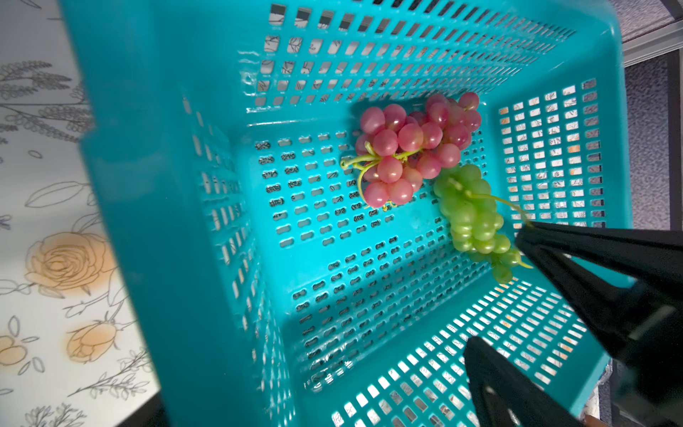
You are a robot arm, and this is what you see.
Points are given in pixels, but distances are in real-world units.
Say how far the spot at pixel (345, 336) is from the spot at pixel (317, 221).
0.091 m.
Distance from the spot at pixel (489, 31) to the spot at pixel (74, 336)?
0.282 m.
The spot at pixel (317, 221) — depth?
0.178 m.
